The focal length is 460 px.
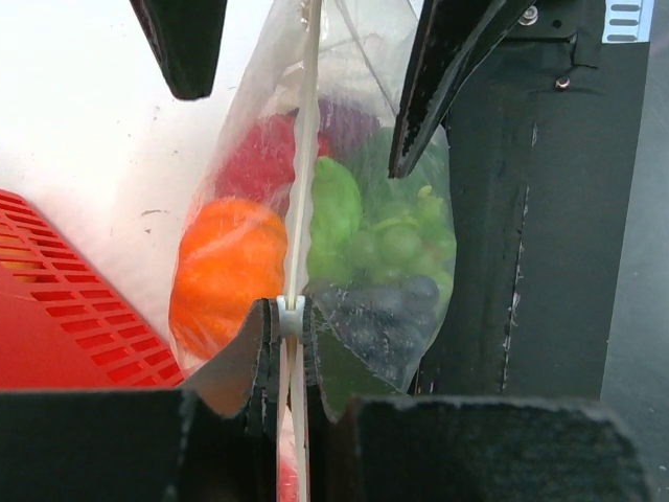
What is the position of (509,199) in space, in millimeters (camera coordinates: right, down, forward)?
(127, -37, 345)

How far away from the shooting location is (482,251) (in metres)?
0.349

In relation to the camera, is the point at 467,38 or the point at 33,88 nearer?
the point at 467,38

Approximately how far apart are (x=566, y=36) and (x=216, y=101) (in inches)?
10.46

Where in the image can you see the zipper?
[303, 209]

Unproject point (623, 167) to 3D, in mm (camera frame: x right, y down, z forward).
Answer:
(202, -58, 335)

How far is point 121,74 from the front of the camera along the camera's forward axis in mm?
384

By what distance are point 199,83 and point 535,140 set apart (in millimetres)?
280

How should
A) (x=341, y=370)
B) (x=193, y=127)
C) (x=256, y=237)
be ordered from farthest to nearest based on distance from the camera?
(x=193, y=127) → (x=256, y=237) → (x=341, y=370)

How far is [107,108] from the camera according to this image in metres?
0.386

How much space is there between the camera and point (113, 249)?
386mm

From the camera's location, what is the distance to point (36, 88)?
0.395 metres

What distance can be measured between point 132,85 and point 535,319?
38.1cm

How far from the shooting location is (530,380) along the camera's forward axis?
1.140ft

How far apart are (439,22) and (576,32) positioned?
0.300 metres

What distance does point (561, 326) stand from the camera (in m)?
0.343

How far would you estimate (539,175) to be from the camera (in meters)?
0.341
